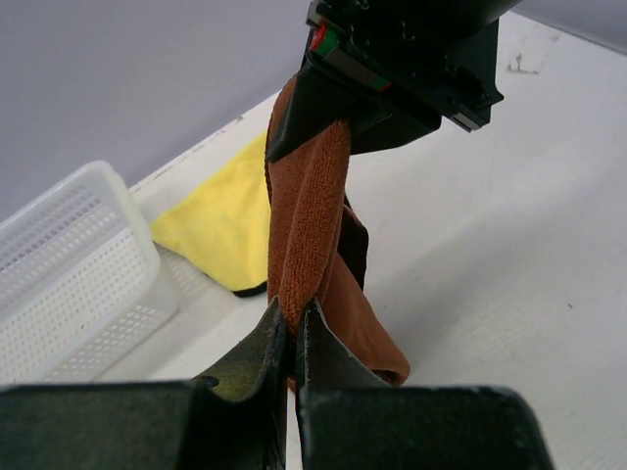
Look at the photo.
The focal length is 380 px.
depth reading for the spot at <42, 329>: 528 mm
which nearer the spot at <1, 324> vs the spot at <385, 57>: the spot at <385, 57>
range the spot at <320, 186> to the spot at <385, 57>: 51 mm
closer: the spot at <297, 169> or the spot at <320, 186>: the spot at <320, 186>
